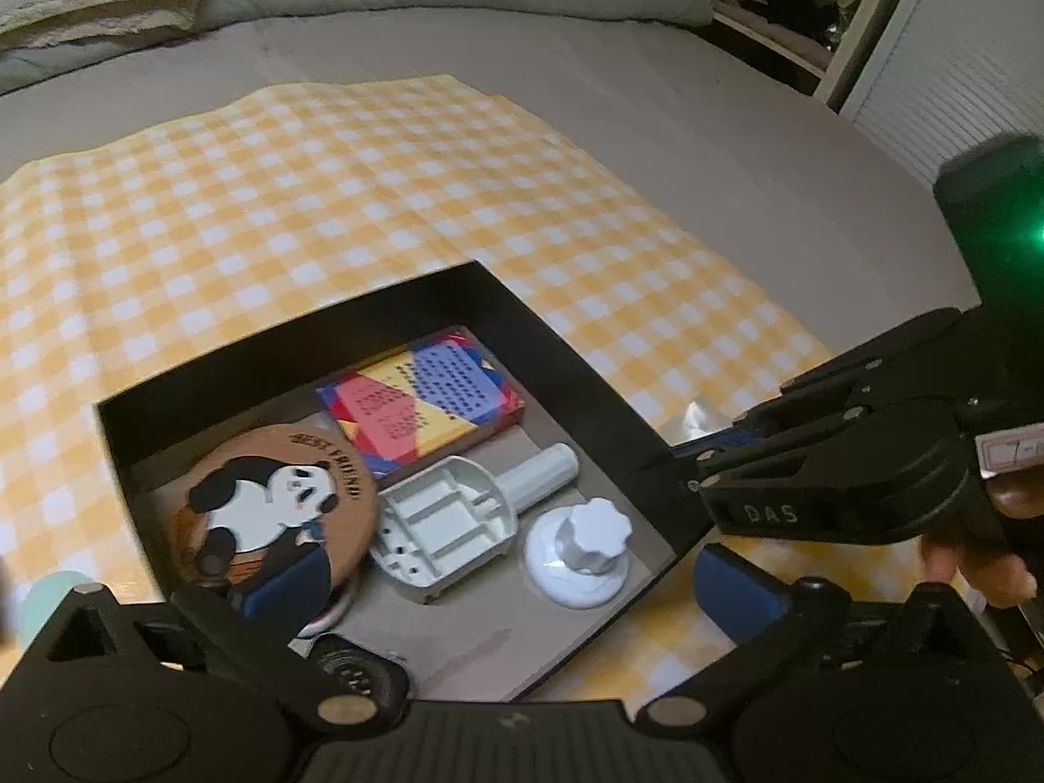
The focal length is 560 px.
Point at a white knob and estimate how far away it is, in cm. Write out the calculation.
Pixel: (590, 542)
Opposite edges: (568, 567), (616, 509)
Apparent size = sqrt((616 - 568)^2 + (567 - 509)^2) = 75 px
Actual size ≈ 3.3 cm
Depth = focal length * actual size / apparent size = 560 * 3.3 / 75 = 24.6 cm
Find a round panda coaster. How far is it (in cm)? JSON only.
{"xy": [279, 494], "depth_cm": 22.0}
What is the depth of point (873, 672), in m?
0.06
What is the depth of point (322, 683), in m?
0.07
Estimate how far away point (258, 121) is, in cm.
43.2
